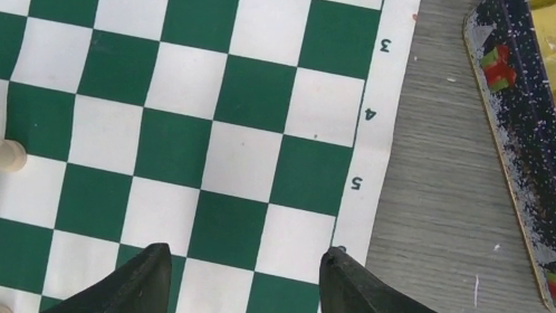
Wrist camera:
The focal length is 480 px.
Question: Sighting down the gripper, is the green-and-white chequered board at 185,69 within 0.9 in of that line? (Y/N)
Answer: N

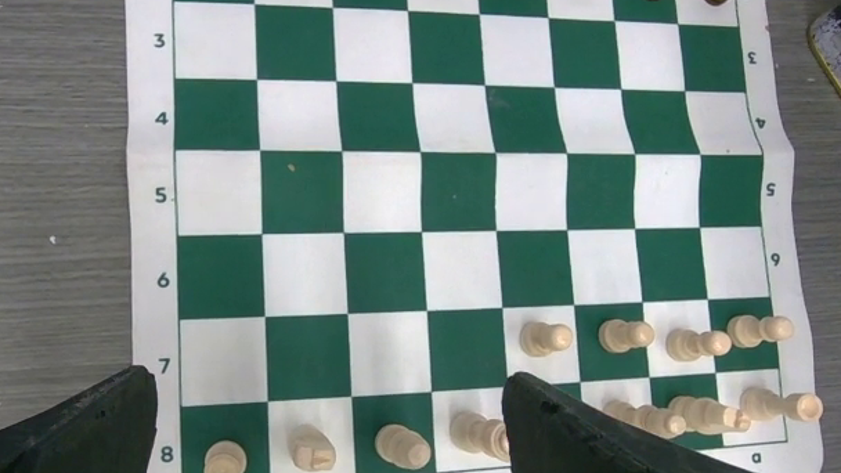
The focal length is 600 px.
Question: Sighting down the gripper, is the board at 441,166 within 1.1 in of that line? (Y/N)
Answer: N

